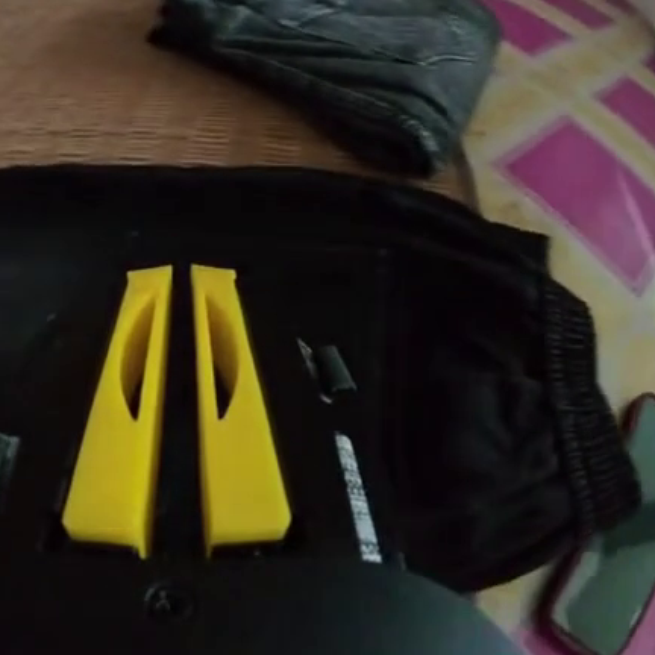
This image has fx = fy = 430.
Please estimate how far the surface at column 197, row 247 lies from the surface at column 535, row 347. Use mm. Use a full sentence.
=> A string stretched from the surface at column 197, row 247 to the surface at column 535, row 347 would measure 256mm.
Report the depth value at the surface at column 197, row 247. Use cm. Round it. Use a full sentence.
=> From where the picture was taken, the surface at column 197, row 247 is about 31cm away.
